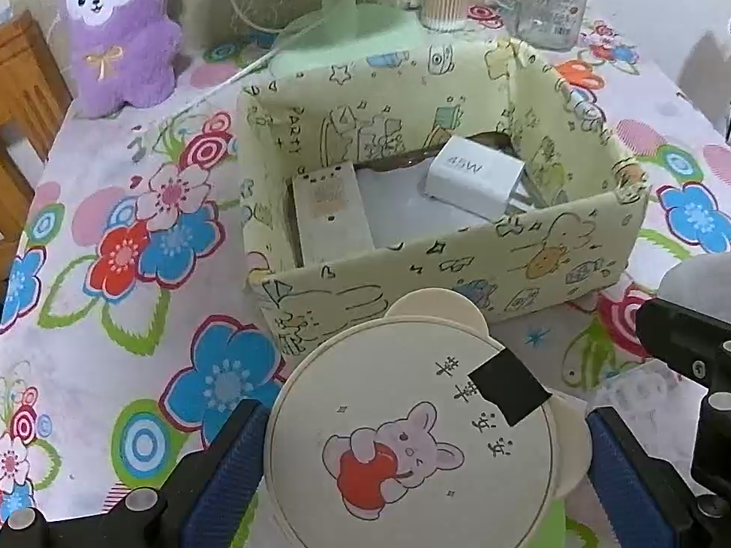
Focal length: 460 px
Q: The small white box at (476, 177): how wide?
A: Somewhere near 2.2 inches.
Q: Estimate how far the fabric storage box at (383, 106) lies from the small white box at (476, 177) in the physical scene.
A: Estimated: 3.0 inches.
Q: How far into the scene is the small white box at (476, 177), counting from the camera?
A: The camera is 11.6 inches from the small white box at (476, 177).
